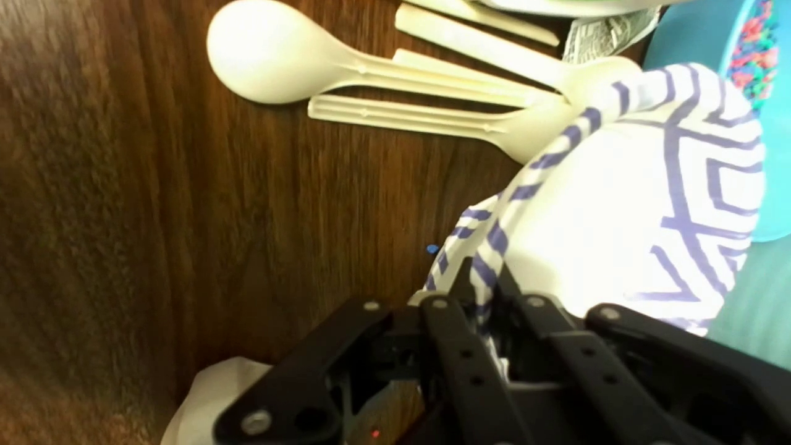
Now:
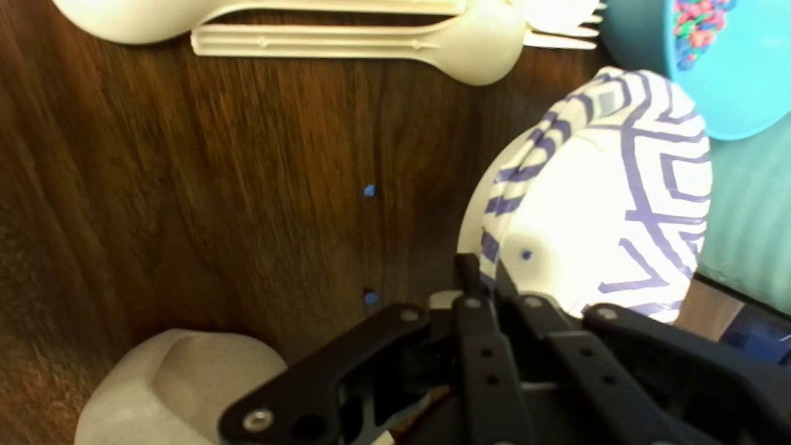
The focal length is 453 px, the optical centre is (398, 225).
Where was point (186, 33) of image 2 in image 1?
[306, 99]
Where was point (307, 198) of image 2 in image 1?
[373, 249]
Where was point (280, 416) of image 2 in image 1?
on the gripper
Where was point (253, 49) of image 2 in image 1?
[355, 118]
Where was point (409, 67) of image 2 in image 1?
[477, 146]
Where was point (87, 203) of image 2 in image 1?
[192, 230]
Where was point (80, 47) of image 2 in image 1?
[220, 100]
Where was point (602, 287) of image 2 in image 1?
hidden
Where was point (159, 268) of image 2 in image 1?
[235, 297]
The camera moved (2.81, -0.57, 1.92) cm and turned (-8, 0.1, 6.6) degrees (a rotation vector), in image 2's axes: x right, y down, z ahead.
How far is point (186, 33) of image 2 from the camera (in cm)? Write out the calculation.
Same point in image 1: (306, 99)
Lens distortion: small
Without the rotation = (306, 99) rotated by (8, -0.1, -6.6) degrees = (282, 40)
Shift in x = 282 - 186 = 96 px
Pixels from centre = 282 - 398 = -116 px
Depth = (focal length * move right - pixels from centre * move ahead) / shift = (453 * 2.81 - (-116) * 1.92) / 96 = (1272.93 - (-222.72)) / 96 = 1495.65 / 96 = 15.6 cm
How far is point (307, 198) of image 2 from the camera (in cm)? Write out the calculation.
Same point in image 1: (373, 249)
Lens distortion: small
Without the rotation = (373, 249) rotated by (8, -0.1, -6.6) degrees = (371, 189)
Shift in x = 371 - 307 = 64 px
Pixels from centre = 371 - 398 = -27 px
Depth = (focal length * move right - pixels from centre * move ahead) / shift = (453 * 2.81 - (-27) * 1.92) / 64 = (1272.93 - (-51.84)) / 64 = 1324.77 / 64 = 20.7 cm
